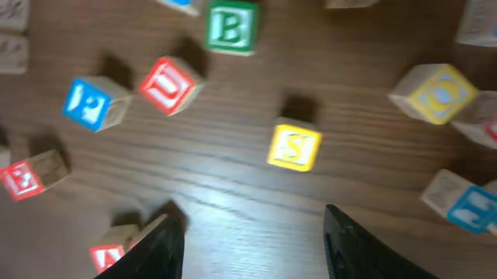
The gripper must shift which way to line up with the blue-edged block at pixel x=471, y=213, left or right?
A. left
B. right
B.
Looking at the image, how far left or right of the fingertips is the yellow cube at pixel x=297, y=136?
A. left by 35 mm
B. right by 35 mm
B.
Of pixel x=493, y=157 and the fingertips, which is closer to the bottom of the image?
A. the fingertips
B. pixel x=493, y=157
A.
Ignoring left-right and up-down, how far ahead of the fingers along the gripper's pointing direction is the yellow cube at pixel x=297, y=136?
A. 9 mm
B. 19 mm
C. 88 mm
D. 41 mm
C.
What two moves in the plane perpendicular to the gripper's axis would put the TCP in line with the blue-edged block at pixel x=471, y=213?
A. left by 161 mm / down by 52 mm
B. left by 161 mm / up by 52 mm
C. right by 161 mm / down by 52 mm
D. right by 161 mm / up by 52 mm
C.
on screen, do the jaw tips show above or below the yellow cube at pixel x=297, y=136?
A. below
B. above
A.
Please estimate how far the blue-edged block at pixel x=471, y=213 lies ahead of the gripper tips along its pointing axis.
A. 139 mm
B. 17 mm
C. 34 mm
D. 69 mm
D.
